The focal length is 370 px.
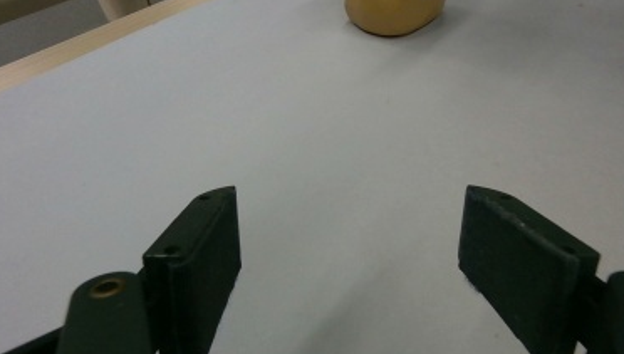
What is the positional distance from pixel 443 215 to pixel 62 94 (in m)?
0.280

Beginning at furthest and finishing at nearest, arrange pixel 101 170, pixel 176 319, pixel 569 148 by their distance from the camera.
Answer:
pixel 101 170 > pixel 569 148 > pixel 176 319

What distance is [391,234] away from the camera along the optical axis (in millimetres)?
169

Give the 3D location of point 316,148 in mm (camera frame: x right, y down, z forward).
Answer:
(3, -16, 212)

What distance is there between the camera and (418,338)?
0.450ft

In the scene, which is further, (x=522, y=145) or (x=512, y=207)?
(x=522, y=145)

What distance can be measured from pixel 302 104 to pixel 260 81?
0.144ft

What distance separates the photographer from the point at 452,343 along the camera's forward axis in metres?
0.135

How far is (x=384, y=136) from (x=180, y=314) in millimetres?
167

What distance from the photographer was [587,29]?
27.3 cm

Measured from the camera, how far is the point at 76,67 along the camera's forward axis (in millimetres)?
299

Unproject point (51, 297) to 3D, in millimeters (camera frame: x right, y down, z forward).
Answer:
(-117, 54, 163)

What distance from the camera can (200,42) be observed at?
31.0cm

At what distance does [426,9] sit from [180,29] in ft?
0.696

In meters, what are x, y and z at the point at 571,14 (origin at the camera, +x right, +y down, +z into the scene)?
(0.210, -0.132, 0.291)

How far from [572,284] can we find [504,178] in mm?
131

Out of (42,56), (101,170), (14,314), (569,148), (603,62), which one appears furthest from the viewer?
(42,56)

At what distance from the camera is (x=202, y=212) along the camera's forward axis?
87 millimetres

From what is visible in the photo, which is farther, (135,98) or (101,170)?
(135,98)

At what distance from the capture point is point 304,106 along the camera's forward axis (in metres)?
0.240

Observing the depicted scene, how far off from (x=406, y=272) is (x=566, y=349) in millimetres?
87

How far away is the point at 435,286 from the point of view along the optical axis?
15.0 cm

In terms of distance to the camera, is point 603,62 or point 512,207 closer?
point 512,207
